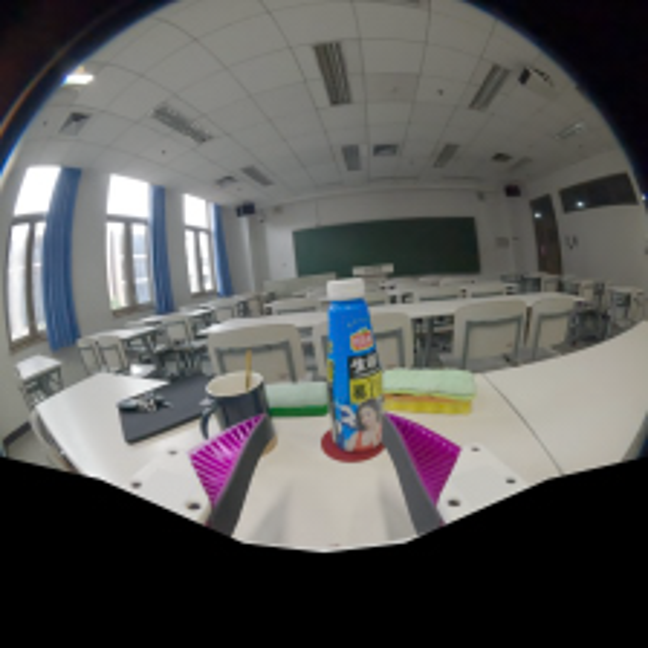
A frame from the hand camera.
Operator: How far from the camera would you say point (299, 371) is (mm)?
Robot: 1155 mm
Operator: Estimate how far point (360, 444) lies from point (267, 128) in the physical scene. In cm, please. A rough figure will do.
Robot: 360 cm
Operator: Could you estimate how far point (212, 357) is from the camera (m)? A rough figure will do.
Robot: 1.14 m
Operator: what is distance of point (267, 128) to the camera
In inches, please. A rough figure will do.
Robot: 99 in
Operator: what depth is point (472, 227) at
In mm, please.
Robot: 5490 mm
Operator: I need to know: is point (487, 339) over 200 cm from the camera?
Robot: no
